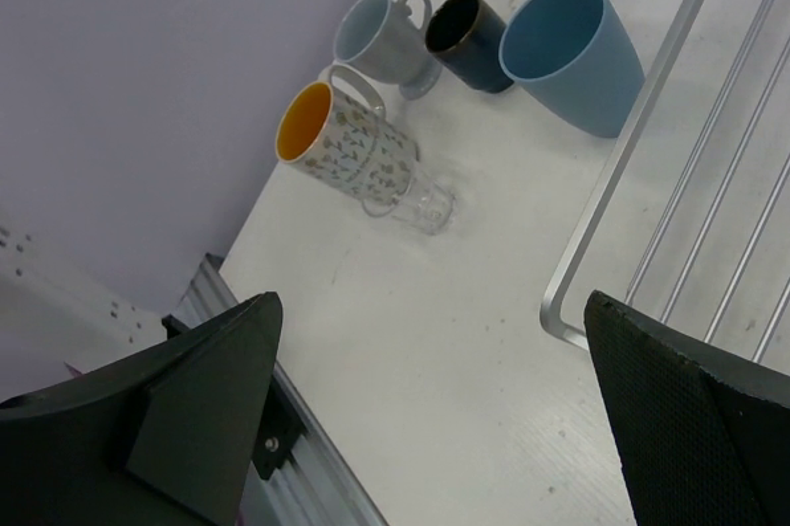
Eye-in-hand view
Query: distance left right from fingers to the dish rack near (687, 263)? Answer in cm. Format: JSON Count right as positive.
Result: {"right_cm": 16.2}
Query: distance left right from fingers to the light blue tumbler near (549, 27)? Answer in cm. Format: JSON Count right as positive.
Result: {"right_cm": 8.3}
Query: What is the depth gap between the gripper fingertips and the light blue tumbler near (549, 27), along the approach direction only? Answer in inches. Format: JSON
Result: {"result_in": 10.5}
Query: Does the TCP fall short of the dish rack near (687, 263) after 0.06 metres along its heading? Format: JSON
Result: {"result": true}
